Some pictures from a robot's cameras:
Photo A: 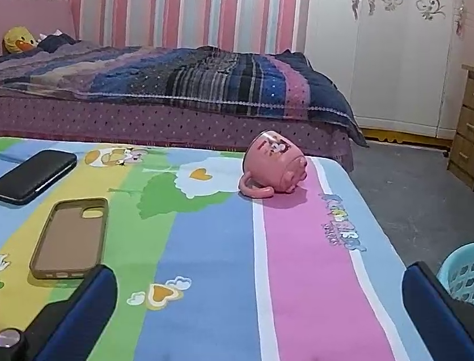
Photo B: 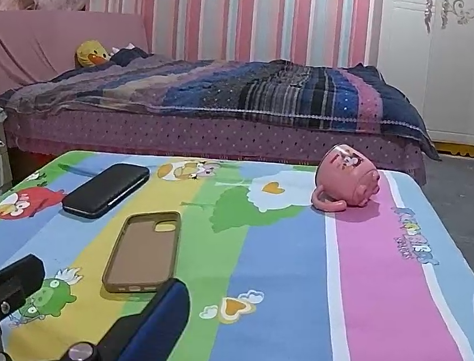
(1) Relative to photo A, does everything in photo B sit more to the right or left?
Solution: right
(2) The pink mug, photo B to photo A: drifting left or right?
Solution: left
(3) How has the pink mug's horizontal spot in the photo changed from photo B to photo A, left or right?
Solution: left
